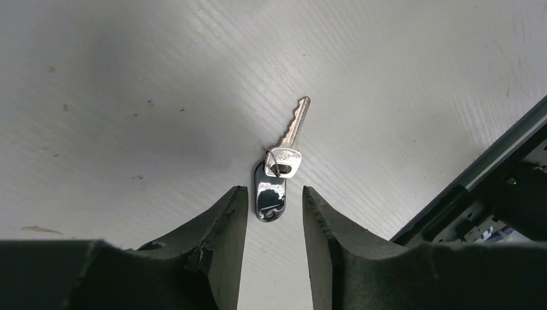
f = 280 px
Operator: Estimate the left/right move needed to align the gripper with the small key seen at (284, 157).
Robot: Right: 0.6 centimeters.
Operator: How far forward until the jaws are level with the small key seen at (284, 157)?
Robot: 2.9 centimeters.
